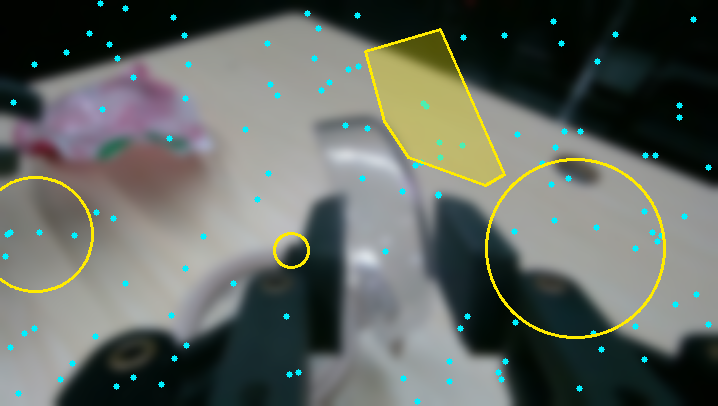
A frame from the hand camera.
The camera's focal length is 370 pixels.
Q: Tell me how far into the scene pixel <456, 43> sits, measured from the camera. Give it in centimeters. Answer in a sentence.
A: The range from the camera to pixel <456, 43> is 188.7 centimeters.
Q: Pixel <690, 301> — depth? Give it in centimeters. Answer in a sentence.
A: Along the camera's viewing axis, pixel <690, 301> is 29.4 centimeters out.
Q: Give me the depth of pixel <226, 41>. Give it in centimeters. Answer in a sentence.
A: Seen from the camera, pixel <226, 41> lies at a depth of 56.2 centimeters.
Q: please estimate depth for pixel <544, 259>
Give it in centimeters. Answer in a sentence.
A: The distance from the camera to pixel <544, 259> is 31.2 centimeters.
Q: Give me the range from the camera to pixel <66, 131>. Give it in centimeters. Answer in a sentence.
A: In camera coordinates, pixel <66, 131> has a depth of 30.3 centimeters.
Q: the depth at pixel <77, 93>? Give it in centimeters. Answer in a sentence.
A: The scene depth at pixel <77, 93> is 32.7 centimeters.
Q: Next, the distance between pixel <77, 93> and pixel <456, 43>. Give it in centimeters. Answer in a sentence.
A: The distance of pixel <77, 93> from pixel <456, 43> is about 188.4 centimeters.
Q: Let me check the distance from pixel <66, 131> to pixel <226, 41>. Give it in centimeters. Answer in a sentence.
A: The direct distance between pixel <66, 131> and pixel <226, 41> works out to 32.3 centimeters.
